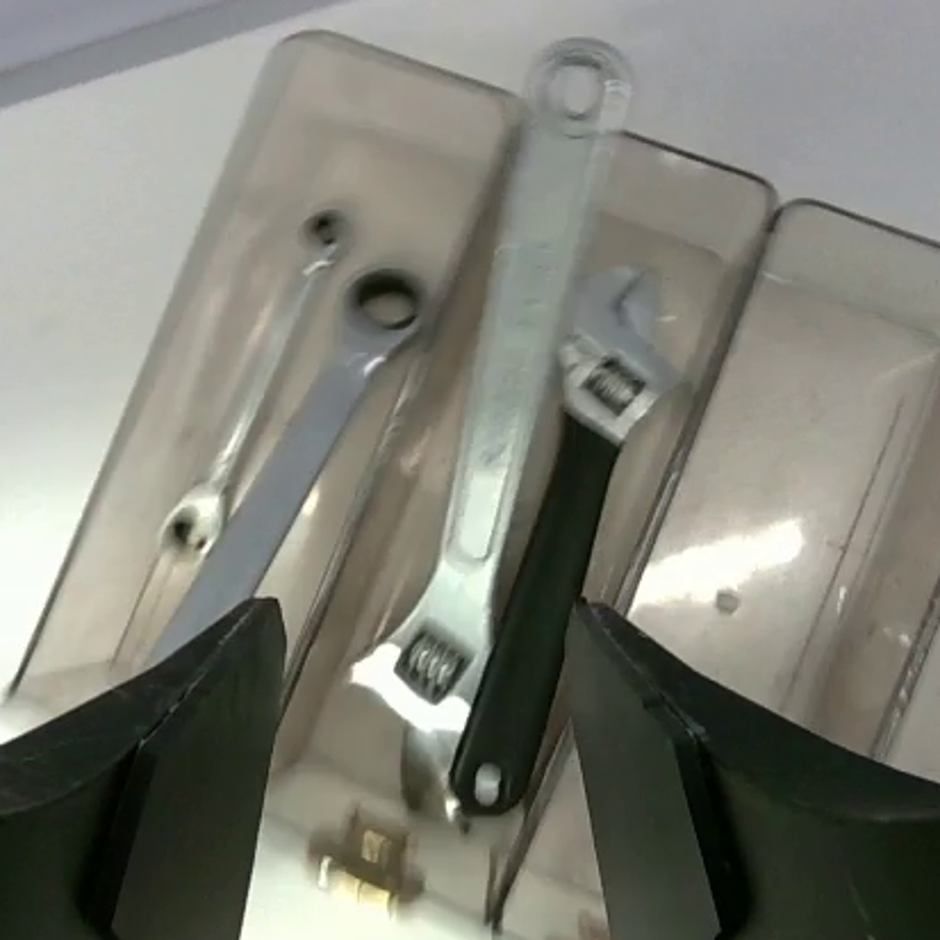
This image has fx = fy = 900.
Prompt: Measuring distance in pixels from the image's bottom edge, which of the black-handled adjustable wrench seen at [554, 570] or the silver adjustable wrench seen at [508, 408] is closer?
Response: The black-handled adjustable wrench

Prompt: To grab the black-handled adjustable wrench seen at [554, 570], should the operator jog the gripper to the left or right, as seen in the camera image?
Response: Right

